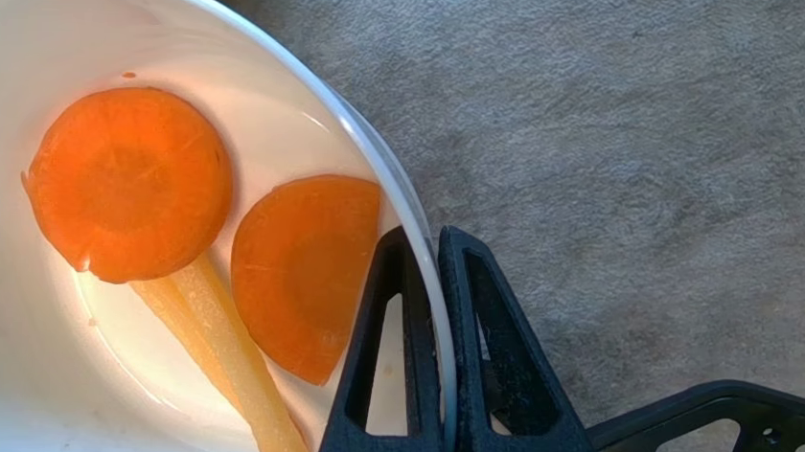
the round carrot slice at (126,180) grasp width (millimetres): 43
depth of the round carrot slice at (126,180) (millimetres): 133
